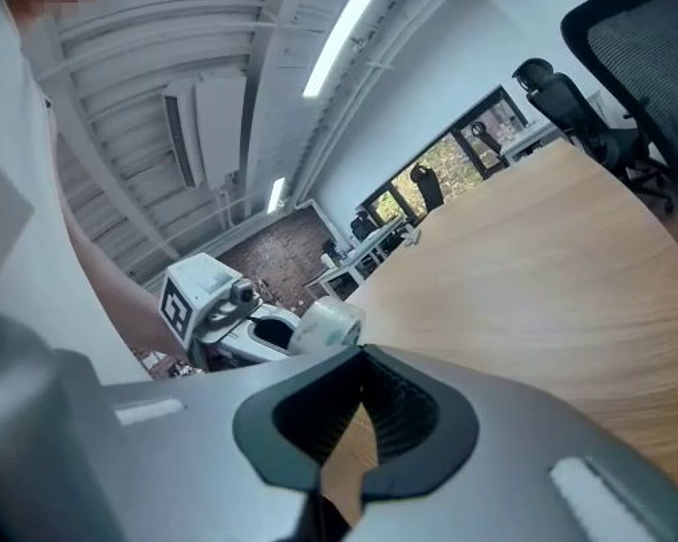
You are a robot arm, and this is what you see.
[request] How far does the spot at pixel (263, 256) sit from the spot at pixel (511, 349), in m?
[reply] around 4.780 metres
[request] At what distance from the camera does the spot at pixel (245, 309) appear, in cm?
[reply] around 23.6 centimetres
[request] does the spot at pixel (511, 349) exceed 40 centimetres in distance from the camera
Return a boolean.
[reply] false
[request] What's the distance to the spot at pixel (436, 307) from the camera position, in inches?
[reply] around 13.1 inches
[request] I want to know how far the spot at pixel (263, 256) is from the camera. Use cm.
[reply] around 452.9 centimetres
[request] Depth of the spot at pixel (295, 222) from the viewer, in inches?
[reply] around 190.2 inches
